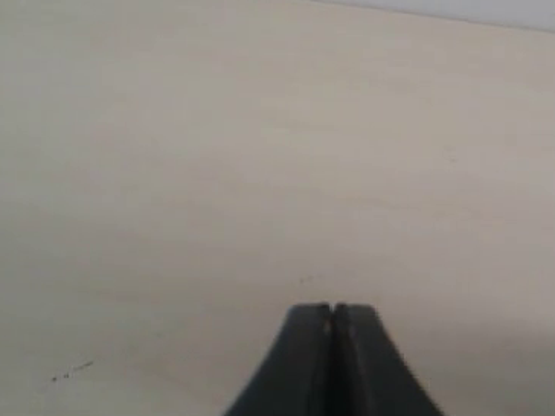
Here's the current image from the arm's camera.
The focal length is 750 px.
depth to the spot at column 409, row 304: 36.9 centimeters.
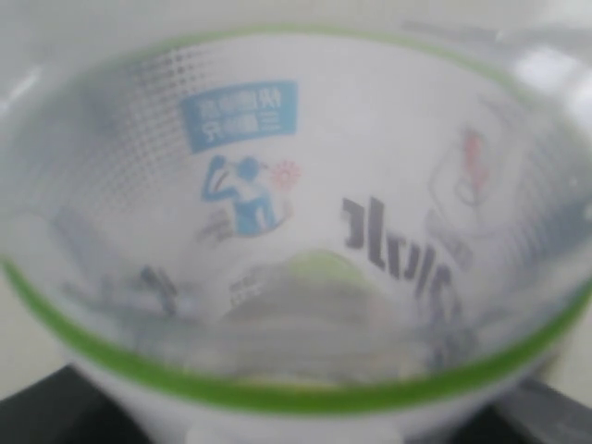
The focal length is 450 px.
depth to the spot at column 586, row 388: 15.8 centimeters.
